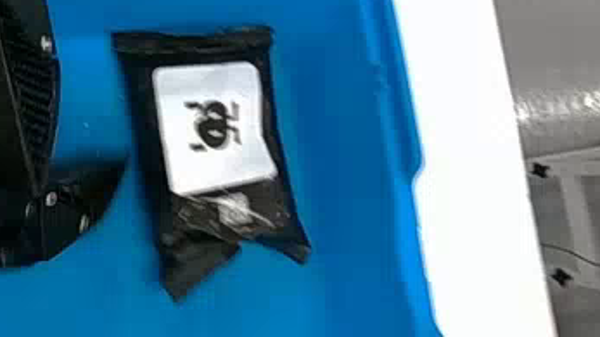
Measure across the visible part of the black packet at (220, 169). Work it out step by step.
Physical size: about 12.1 cm
Edge pixels: (192, 35), (237, 251)
Size in the image = sqrt((237 - 192)^2 + (251 - 35)^2) = 221 px
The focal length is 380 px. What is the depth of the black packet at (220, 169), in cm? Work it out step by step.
Distance from the camera = focal length * physical size / size in the image = 380 * 12.1 / 221 = 20.8 cm
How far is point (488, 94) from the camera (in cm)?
31.3
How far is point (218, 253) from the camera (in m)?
0.194
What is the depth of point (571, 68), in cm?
165.5
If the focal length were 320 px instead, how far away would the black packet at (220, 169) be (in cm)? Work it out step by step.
Distance from the camera = focal length * physical size / size in the image = 320 * 12.1 / 221 = 17.5 cm
